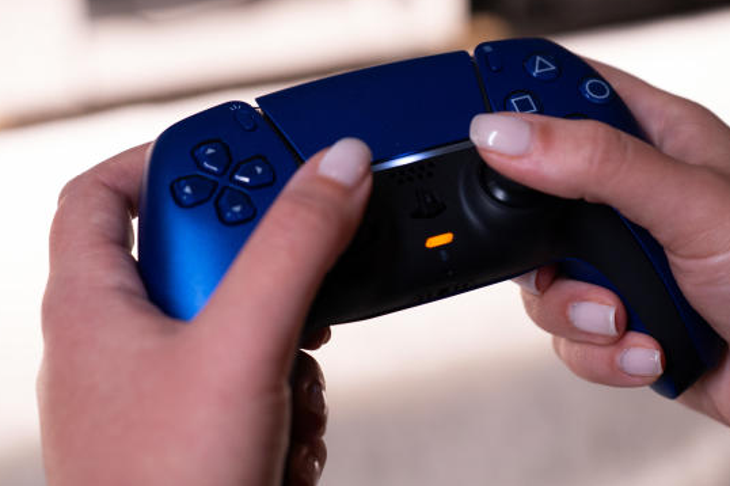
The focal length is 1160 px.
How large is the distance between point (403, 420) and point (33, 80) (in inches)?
67.5

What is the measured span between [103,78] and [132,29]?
11cm

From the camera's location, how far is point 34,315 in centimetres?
72

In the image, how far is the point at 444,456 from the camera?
0.67 m

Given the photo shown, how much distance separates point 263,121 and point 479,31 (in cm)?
200

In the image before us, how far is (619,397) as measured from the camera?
707mm

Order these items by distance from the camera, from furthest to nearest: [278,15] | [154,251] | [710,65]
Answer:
1. [278,15]
2. [710,65]
3. [154,251]

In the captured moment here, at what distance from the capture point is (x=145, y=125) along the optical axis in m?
0.88

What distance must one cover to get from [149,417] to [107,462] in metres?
0.02

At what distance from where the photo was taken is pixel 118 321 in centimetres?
48

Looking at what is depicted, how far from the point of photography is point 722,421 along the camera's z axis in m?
0.70

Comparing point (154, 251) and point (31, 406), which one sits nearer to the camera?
point (154, 251)

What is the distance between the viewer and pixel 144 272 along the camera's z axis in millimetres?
531

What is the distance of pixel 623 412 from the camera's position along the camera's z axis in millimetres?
704

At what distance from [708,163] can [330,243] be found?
0.26 meters

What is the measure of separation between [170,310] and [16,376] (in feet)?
0.70

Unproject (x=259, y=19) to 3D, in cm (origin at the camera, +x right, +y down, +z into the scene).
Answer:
(-21, -44, 231)

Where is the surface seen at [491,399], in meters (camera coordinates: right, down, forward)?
(0.08, 0.09, 0.69)

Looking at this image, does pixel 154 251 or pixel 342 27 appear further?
pixel 342 27

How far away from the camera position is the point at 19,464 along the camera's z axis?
2.11ft

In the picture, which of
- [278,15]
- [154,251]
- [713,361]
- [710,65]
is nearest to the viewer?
[154,251]

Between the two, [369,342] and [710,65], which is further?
[710,65]

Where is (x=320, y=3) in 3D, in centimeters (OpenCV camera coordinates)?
(-9, -48, 233)
